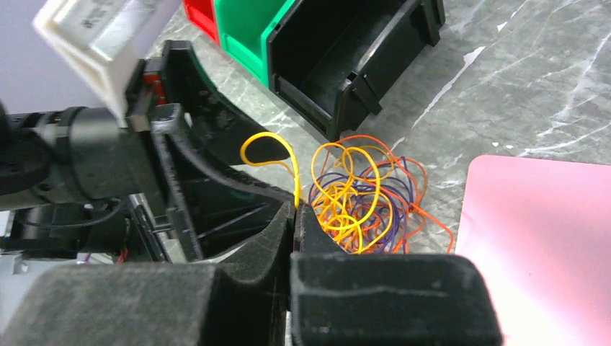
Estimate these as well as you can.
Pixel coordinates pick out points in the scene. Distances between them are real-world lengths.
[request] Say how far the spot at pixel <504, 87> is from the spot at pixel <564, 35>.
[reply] around 6.2 centimetres
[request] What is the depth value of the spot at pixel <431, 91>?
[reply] around 31.1 centimetres
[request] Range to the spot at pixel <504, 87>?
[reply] around 28.0 centimetres
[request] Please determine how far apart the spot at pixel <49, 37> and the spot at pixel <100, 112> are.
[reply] around 6.5 centimetres
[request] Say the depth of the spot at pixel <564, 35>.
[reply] around 26.8 centimetres
